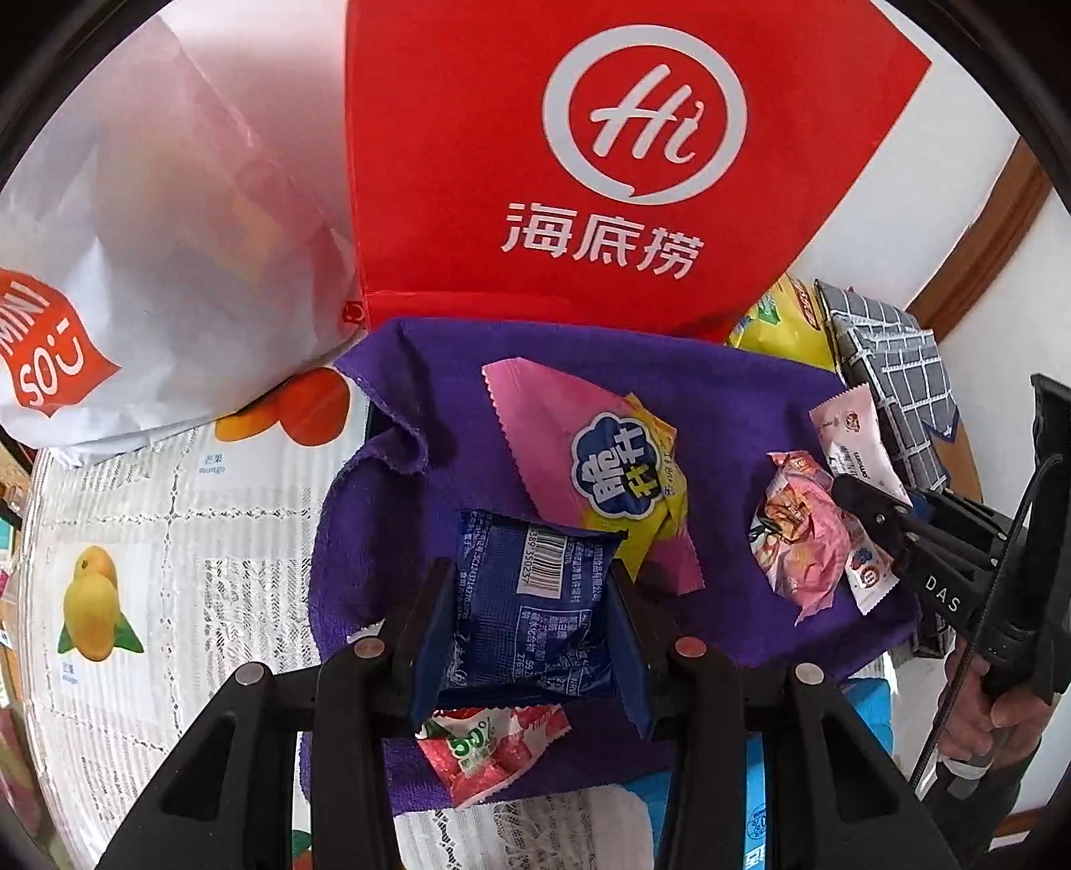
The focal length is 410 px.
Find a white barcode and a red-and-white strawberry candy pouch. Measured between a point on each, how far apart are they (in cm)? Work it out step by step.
White barcode: at (542, 565), depth: about 11.3 cm
Red-and-white strawberry candy pouch: at (488, 743), depth: about 11.2 cm
Difference in the image plane: about 6.6 cm
Depth difference = 11.3 - 11.2 = 0.1 cm
Straight-line distance = sqrt(difference in the image plane^2 + depth difference^2) = sqrt(6.6^2 + 0.1^2) = 6.6 cm
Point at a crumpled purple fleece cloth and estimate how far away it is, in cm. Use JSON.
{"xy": [436, 374], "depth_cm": 20.3}
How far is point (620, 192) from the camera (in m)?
0.142
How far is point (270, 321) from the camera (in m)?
0.160
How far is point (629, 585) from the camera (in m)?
0.101
